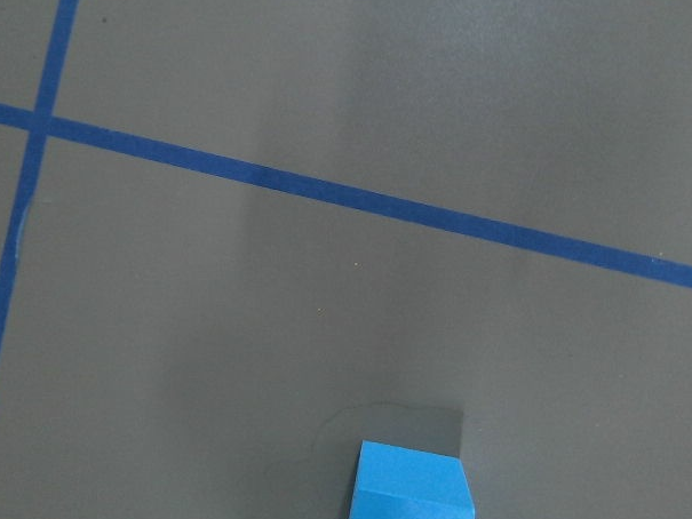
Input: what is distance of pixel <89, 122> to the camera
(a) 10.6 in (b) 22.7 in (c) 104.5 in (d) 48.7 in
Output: a
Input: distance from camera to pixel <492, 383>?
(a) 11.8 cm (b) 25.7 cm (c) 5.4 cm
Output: b
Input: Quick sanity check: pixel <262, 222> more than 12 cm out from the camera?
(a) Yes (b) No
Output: a
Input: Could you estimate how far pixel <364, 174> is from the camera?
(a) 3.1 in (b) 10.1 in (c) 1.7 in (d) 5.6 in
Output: b
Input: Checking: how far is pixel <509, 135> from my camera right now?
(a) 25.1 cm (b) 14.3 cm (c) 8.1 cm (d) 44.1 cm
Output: a
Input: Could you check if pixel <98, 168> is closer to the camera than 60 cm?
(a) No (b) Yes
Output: b
